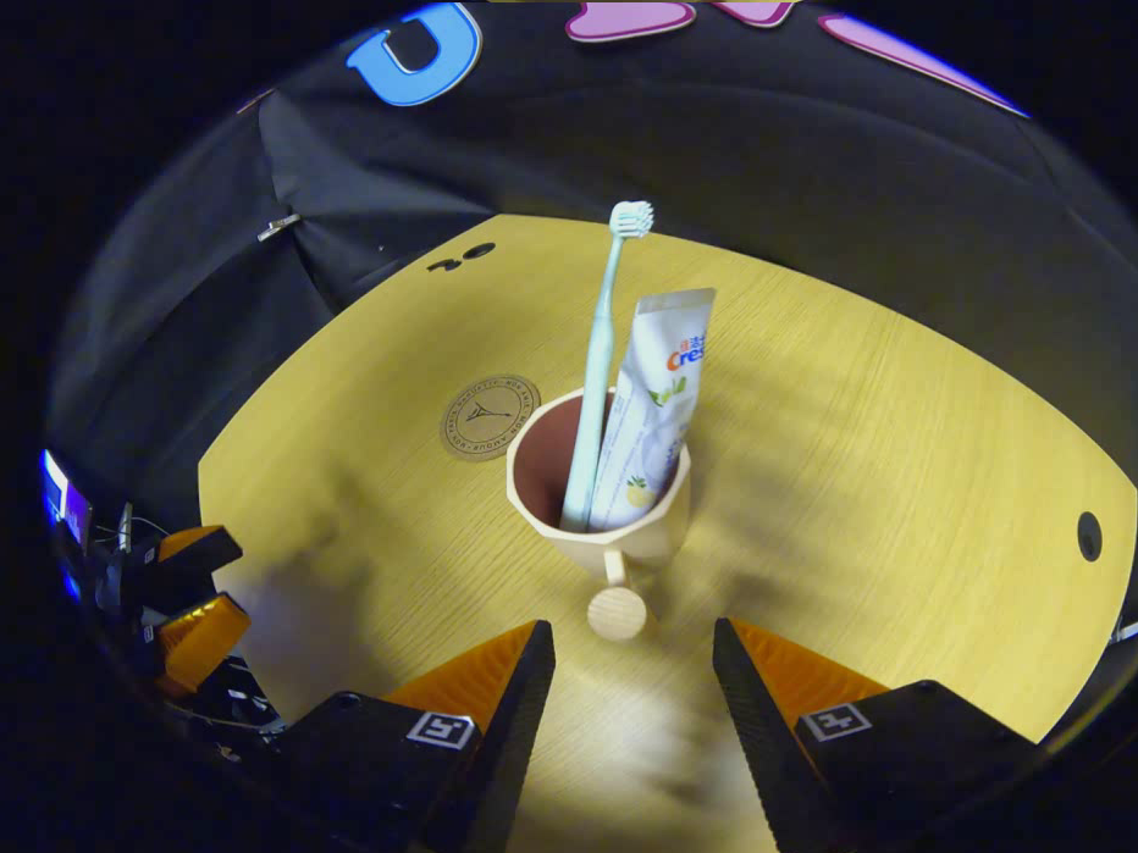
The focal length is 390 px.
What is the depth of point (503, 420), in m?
0.306
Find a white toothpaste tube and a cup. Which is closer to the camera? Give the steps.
White toothpaste tube: at (663, 361), depth ≈ 11.5 cm
Cup: at (636, 547), depth ≈ 15.2 cm
Depths: 11.5 < 15.2
Answer: white toothpaste tube
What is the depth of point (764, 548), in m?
0.217
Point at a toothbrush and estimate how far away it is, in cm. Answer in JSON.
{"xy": [581, 474], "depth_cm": 16.2}
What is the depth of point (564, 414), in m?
0.183
